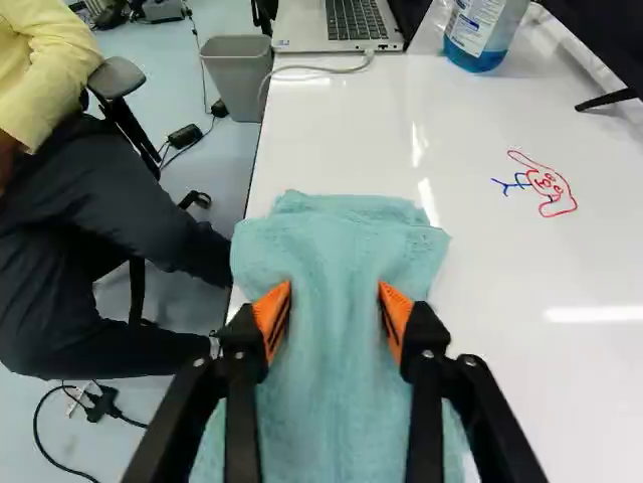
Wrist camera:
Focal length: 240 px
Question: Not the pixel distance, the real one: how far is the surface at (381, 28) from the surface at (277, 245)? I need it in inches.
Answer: 19

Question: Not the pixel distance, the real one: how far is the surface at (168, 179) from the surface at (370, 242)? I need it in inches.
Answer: 60

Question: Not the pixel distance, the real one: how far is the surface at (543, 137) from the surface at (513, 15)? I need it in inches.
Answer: 7

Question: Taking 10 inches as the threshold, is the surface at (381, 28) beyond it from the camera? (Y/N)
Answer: Y

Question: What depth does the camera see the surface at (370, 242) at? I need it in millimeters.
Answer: 182

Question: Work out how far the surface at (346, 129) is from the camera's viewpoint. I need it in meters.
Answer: 0.30

